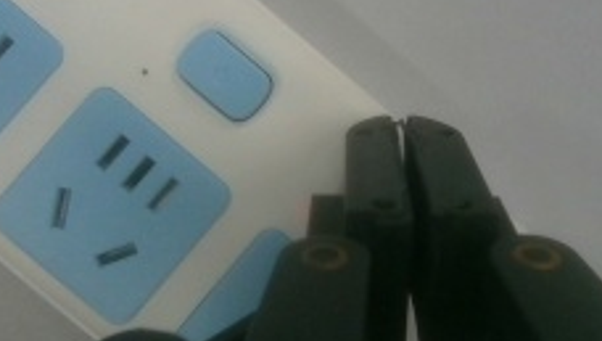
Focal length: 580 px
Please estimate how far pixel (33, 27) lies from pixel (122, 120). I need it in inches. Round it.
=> 1
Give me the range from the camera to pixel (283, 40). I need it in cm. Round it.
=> 11
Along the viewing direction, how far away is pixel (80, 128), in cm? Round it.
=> 11
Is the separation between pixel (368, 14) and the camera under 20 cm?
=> yes
